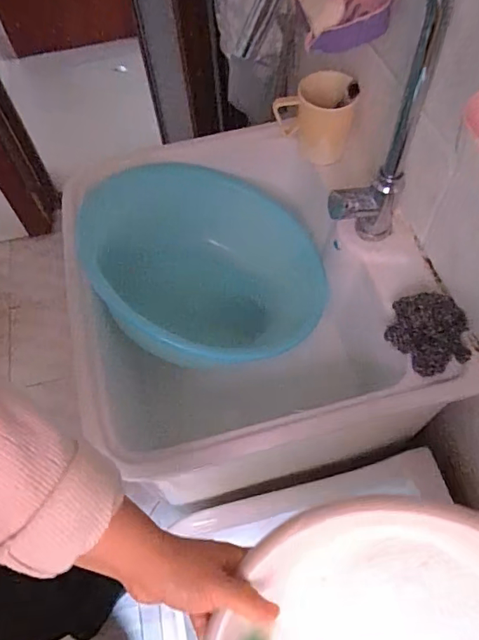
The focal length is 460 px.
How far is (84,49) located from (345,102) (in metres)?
1.937

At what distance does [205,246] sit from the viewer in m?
0.811

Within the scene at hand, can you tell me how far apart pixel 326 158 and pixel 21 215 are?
1319 mm

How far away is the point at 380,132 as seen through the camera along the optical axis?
2.239 ft

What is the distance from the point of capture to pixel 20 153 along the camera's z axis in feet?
5.118

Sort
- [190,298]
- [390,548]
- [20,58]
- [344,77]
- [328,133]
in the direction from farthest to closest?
[20,58], [190,298], [328,133], [344,77], [390,548]

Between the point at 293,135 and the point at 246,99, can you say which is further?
the point at 246,99

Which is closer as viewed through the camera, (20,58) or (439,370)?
(439,370)

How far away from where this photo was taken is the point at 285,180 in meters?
0.789

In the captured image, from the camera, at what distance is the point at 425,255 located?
628 mm

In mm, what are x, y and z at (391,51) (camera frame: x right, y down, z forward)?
(193, -340, 589)

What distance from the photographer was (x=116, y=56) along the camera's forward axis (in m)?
2.001

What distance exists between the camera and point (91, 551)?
337mm

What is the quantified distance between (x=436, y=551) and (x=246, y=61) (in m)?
0.929

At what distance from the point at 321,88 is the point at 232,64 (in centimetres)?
40.0

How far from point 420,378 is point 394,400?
0.046 meters

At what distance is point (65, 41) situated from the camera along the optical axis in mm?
2086

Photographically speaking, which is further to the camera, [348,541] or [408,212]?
[408,212]

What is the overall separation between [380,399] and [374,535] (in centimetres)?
15.0

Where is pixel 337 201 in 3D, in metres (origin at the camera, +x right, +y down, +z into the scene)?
(0.127, -0.153, 0.602)

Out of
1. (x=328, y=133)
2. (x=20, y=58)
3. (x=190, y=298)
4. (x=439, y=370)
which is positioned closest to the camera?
(x=439, y=370)

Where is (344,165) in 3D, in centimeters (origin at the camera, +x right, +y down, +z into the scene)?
(16.6, -24.4, 73.5)

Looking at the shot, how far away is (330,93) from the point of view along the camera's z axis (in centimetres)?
64.5
